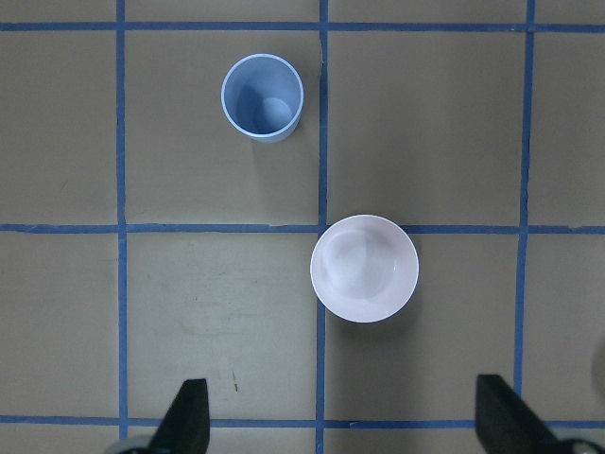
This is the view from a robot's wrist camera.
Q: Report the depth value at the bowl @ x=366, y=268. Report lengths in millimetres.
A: 526 mm.
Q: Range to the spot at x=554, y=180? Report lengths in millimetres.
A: 522 mm.
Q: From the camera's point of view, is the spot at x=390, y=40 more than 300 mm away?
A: Yep.
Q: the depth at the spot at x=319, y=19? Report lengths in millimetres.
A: 517 mm.
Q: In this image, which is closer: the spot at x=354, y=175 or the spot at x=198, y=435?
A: The spot at x=198, y=435.
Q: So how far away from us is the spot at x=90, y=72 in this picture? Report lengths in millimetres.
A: 519 mm.
